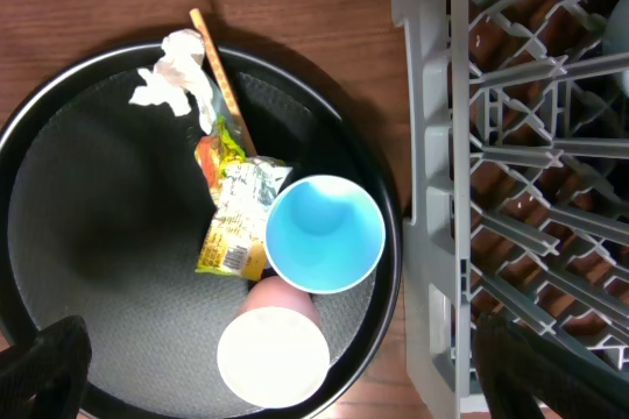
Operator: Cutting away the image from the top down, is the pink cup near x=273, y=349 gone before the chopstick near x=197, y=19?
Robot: No
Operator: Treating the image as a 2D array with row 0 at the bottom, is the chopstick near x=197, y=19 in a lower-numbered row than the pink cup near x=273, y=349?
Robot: No
